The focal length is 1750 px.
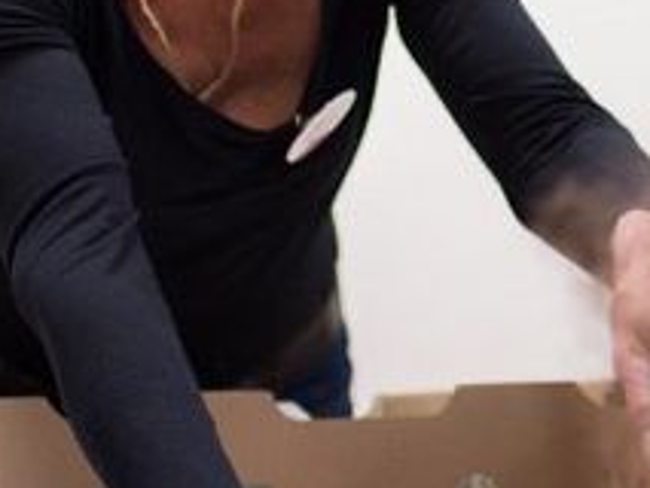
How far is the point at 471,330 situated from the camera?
2.25 metres

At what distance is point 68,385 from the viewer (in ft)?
3.49

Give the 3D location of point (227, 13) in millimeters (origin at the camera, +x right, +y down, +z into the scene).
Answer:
(-77, -183, 1401)

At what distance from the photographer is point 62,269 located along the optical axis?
1090mm

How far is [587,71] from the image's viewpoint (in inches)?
88.3

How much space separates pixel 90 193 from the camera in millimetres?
1126

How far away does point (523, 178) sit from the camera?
4.29ft

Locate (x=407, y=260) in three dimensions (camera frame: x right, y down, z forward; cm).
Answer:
(10, 2, 224)

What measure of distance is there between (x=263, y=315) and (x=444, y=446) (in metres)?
0.34

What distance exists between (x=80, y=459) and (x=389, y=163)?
3.47ft

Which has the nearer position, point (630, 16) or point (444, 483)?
point (444, 483)

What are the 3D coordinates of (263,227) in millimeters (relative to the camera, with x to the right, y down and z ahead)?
(-50, -14, 1465)

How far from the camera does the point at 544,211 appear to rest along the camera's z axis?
1.28 m

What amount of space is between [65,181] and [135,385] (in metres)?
0.17

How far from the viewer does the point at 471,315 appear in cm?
225

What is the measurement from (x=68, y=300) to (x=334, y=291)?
610 mm

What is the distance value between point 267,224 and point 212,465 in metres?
0.49

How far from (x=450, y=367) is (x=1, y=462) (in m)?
1.08

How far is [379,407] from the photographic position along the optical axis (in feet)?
4.82
